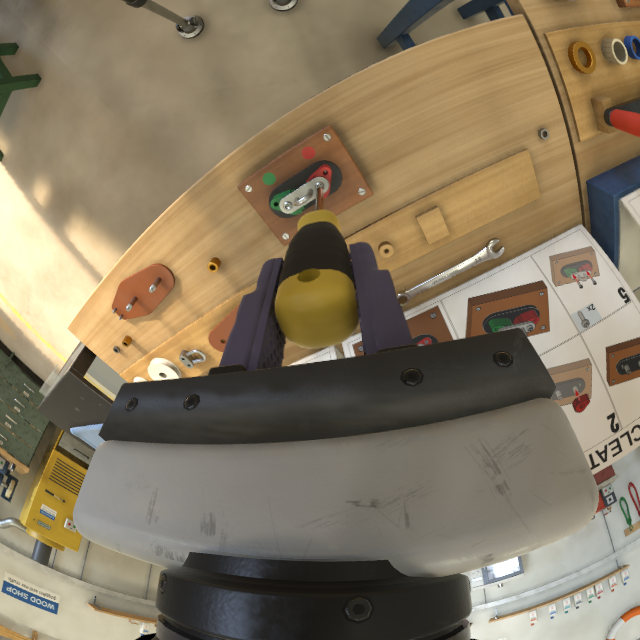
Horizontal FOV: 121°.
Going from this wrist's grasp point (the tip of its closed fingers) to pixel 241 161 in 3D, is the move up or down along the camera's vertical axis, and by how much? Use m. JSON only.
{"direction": "up", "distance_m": 0.149}

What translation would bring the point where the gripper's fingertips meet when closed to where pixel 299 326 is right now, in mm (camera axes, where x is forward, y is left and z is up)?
(-40, 7, -29)

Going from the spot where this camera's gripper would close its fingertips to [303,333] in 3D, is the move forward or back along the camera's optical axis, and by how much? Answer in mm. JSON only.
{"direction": "back", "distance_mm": 38}

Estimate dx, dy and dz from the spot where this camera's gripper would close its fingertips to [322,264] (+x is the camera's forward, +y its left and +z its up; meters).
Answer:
(-0.034, -0.001, -0.005)

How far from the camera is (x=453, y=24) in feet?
2.095

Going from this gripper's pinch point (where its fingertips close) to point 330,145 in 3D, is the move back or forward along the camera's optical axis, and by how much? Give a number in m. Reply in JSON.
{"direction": "forward", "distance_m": 0.123}

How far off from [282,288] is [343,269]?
2.5 cm

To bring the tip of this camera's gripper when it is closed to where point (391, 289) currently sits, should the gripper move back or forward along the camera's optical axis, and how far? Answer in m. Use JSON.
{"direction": "back", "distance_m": 0.045}

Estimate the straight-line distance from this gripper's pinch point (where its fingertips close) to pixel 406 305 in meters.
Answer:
0.299

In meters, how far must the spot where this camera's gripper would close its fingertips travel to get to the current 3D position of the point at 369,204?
0.218

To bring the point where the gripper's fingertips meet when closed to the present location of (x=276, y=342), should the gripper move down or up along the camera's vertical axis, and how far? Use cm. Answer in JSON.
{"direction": "down", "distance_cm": 3.5}

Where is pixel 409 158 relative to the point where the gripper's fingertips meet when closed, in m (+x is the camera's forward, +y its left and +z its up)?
(0.144, -0.099, 0.152)

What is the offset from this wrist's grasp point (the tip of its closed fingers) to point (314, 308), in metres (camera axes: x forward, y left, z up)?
(-0.045, 0.002, -0.022)

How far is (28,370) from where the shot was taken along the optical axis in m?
1.852

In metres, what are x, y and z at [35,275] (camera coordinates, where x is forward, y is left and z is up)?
(1.282, 1.757, 0.275)

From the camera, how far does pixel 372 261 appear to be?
12.5cm

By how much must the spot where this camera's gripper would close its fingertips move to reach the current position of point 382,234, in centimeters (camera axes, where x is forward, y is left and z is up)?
(19.8, -7.5, 7.6)

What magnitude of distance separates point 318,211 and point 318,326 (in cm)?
9.4

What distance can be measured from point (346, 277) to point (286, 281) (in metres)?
0.023

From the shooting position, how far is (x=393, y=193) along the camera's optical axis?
321 millimetres
